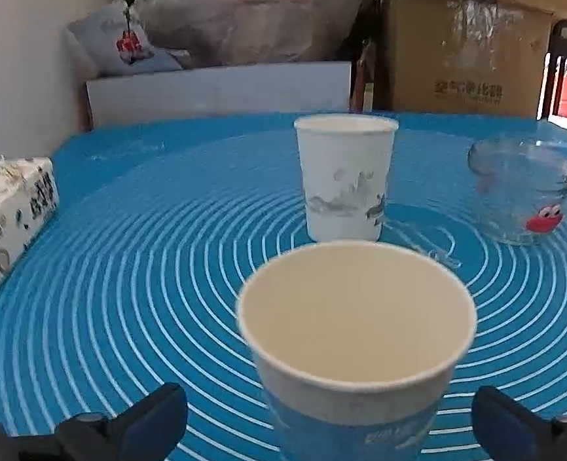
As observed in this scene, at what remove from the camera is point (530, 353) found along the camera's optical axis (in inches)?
8.94

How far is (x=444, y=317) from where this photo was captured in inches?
5.54

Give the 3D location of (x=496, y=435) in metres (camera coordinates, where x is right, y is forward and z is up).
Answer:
(0.057, 0.115, -0.055)

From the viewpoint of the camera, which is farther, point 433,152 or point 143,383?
point 433,152

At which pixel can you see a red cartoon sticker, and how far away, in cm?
(545, 220), 30.3 cm

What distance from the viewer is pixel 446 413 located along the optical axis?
0.199 m

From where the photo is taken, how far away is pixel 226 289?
29.3cm

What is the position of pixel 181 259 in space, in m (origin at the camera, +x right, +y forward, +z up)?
(-0.068, 0.322, -0.019)

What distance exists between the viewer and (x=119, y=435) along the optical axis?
102mm

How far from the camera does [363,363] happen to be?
0.157m

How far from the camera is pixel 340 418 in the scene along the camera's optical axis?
118 millimetres

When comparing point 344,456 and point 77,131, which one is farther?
point 77,131

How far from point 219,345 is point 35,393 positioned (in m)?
0.102

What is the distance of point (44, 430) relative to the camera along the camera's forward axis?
0.645ft

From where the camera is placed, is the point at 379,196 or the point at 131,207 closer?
the point at 379,196

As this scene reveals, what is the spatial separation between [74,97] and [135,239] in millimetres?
377

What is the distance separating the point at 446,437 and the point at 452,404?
0.067 feet

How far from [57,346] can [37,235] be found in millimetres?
149
